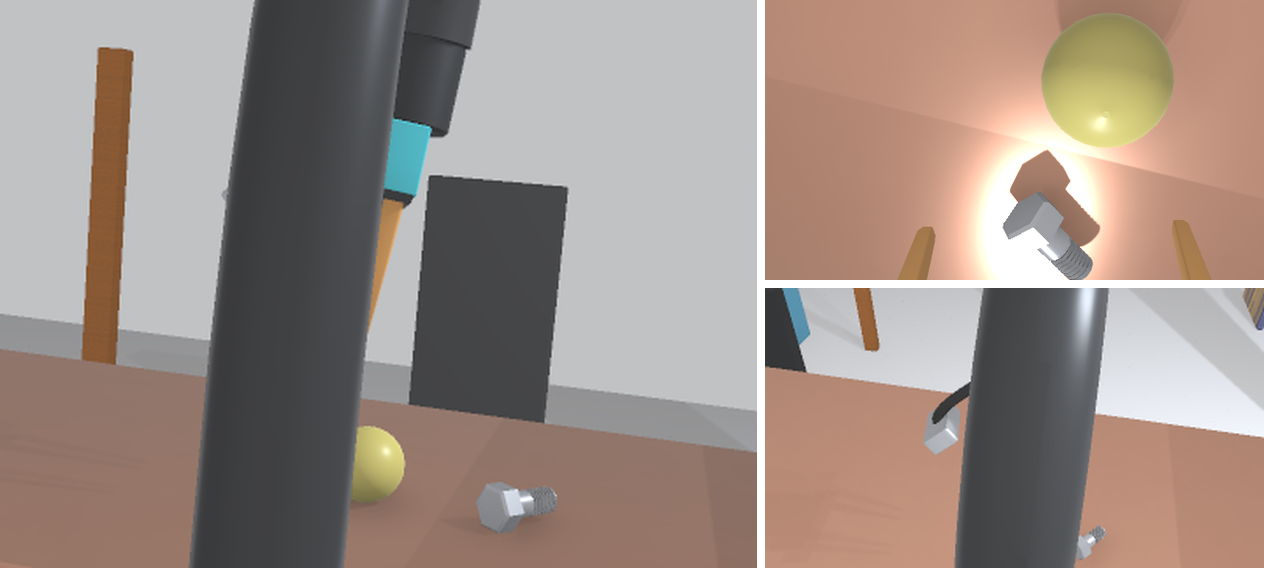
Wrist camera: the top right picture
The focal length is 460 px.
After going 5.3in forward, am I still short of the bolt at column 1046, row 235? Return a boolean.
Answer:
False
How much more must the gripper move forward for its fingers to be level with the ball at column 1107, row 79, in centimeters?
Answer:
Around 7.6cm
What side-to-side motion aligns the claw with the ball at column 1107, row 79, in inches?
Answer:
Right: 0.8in
